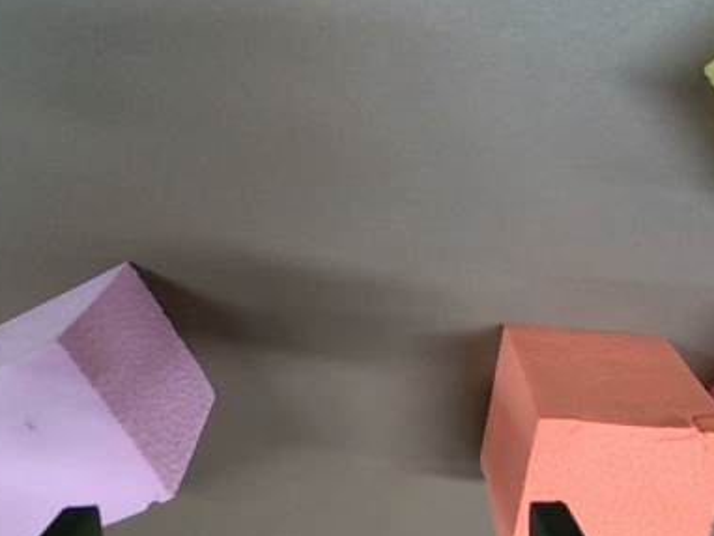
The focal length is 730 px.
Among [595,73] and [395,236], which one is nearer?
[595,73]

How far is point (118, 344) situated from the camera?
0.23 m

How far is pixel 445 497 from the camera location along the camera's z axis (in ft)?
0.94

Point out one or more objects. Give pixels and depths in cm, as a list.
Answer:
- orange-red block [606,447]: 20.6 cm

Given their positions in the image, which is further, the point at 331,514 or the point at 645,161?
the point at 331,514

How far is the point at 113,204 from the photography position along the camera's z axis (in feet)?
0.81

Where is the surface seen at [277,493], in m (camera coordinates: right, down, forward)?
(-0.031, 0.090, 0.289)

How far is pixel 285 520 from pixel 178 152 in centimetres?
15.4

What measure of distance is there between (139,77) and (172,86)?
0.01 m

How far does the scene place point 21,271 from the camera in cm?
25.6

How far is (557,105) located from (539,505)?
133 mm

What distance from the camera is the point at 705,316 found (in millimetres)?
256

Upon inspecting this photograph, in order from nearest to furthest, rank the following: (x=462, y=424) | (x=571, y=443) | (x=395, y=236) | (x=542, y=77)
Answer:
(x=571, y=443), (x=542, y=77), (x=395, y=236), (x=462, y=424)

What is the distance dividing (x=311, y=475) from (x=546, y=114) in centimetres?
16.2

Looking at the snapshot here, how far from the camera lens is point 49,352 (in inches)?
7.95

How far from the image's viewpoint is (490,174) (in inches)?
9.38

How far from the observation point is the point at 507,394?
0.24 meters

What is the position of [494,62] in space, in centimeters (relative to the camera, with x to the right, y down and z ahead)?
(4.3, -6.5, 22.5)
